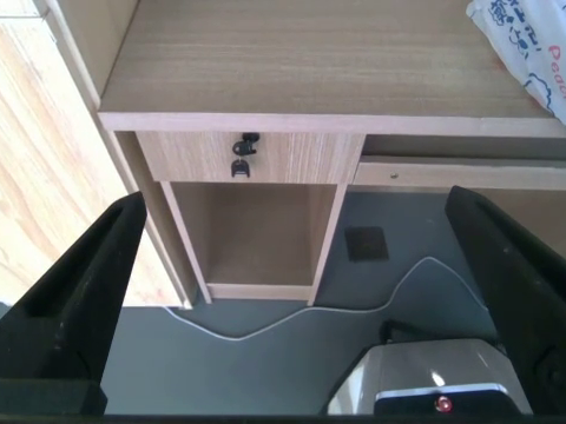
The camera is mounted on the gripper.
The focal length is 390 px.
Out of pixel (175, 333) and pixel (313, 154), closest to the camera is pixel (313, 154).
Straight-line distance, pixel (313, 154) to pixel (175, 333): twenty-six inches.
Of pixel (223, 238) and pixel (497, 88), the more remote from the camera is pixel (223, 238).
